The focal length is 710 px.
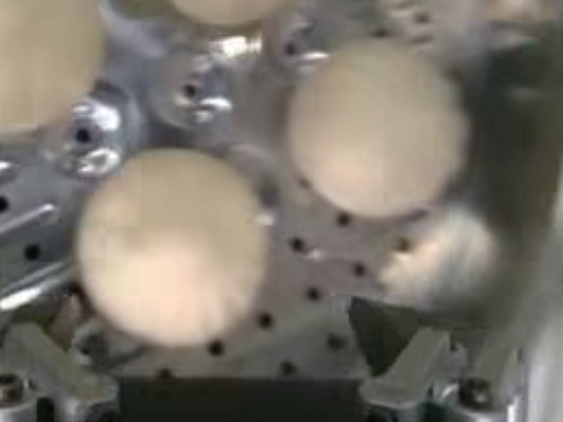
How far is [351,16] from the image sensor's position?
1.056 feet

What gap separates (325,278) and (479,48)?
119 millimetres

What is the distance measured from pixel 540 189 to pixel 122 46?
17.3cm

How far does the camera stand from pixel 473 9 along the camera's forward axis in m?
0.315

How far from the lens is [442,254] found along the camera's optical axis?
1.010 feet

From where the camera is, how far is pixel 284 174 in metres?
0.307

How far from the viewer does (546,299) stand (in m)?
0.270

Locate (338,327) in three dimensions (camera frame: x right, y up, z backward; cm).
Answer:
(2.2, -4.8, -30.9)

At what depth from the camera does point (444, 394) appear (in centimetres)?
16.6

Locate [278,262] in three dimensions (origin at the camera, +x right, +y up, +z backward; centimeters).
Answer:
(-0.3, -2.1, -30.4)

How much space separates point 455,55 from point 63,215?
0.184 meters

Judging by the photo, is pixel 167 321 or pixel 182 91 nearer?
pixel 167 321

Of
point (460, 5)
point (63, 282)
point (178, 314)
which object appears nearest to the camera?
point (178, 314)

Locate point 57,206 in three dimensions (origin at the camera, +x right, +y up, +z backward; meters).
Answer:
(-0.090, 0.002, -0.276)

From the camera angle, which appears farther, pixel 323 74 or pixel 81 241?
pixel 323 74

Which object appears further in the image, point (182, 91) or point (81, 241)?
point (182, 91)

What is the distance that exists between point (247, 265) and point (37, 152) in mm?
95

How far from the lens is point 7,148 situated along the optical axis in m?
0.269

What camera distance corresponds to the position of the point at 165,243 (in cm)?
24.5

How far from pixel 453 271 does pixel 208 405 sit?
167 millimetres

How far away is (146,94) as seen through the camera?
28.9cm

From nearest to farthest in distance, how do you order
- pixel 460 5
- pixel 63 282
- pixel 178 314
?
pixel 178 314, pixel 63 282, pixel 460 5

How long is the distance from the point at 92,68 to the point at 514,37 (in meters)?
0.172
